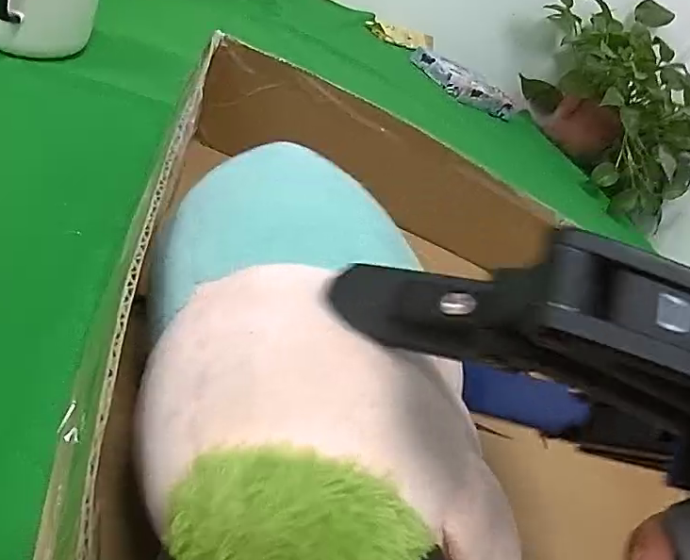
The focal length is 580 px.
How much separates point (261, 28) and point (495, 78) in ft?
2.205

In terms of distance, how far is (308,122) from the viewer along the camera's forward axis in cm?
38.2

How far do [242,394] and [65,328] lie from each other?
158mm

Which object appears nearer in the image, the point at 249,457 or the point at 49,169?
the point at 249,457

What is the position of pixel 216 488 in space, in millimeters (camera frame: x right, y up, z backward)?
(-23, -37, -98)

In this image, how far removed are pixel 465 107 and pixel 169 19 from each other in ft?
1.656

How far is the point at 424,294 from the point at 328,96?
0.286 m

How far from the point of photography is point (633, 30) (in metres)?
0.964

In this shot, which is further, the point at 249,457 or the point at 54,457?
the point at 54,457

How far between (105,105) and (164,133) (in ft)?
0.170

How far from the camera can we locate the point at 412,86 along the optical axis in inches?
32.54

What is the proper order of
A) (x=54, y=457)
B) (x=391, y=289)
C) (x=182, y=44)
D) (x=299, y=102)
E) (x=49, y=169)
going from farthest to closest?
(x=182, y=44)
(x=299, y=102)
(x=49, y=169)
(x=54, y=457)
(x=391, y=289)

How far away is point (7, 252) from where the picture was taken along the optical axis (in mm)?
246

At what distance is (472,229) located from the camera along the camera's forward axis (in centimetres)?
44.3

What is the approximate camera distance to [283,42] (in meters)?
0.687

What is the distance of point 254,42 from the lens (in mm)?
635

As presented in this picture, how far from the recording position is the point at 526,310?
0.301ft

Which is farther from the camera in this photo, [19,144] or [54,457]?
[19,144]

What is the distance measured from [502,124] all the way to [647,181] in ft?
0.973

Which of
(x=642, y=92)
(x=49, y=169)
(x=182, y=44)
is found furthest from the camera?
(x=642, y=92)

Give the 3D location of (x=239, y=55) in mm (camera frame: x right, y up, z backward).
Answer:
(-63, 147, -348)

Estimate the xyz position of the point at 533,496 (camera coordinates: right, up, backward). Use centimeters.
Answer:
(10.9, -11.8, -29.9)

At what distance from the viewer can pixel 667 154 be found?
0.899 m
